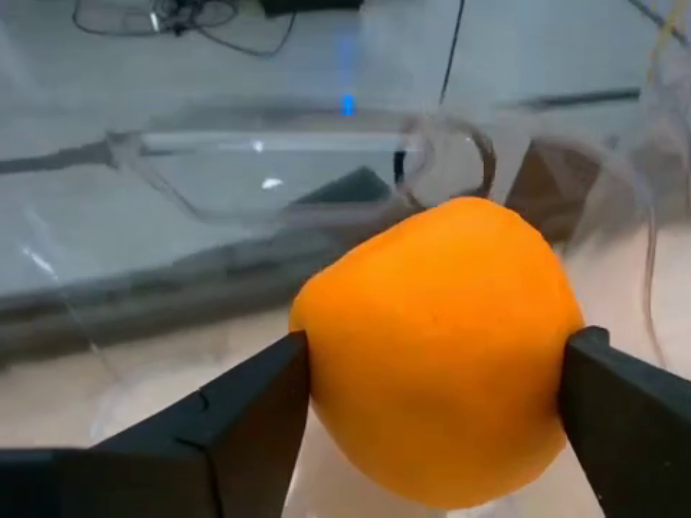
The point at (390, 279) lies at roughly 9.5 cm from the camera.
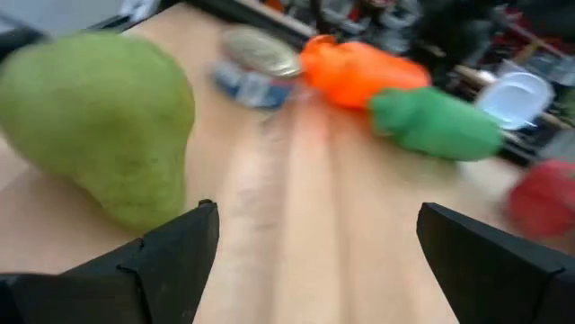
The point at (298, 141) lies at roughly 27.2 cm from the camera.
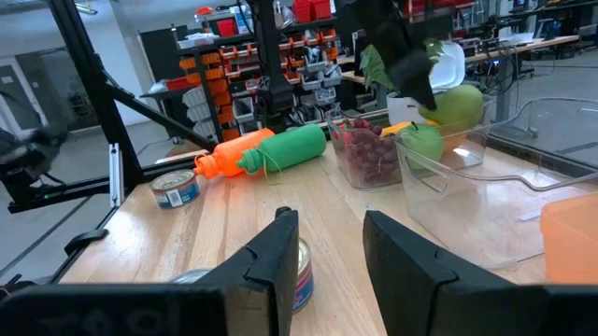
The point at (410, 221) lies at roughly 39.8 cm from the camera.
